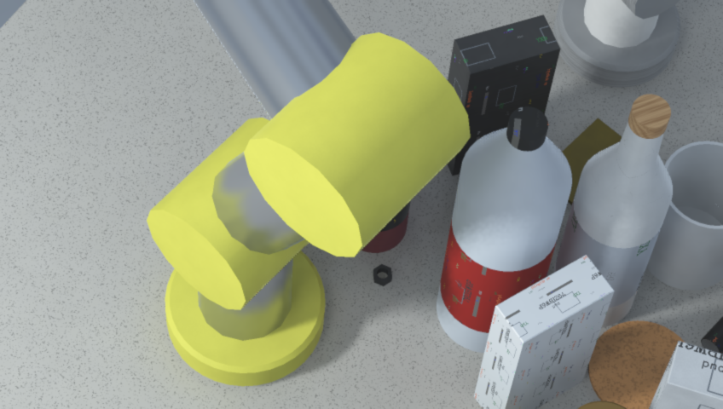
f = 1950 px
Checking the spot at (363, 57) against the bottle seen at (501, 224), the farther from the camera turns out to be the bottle seen at (501, 224).
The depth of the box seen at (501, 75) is 1.67 m.
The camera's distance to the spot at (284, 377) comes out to 1.69 m.
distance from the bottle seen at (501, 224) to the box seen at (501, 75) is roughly 0.20 m
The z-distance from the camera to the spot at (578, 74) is 1.87 m.
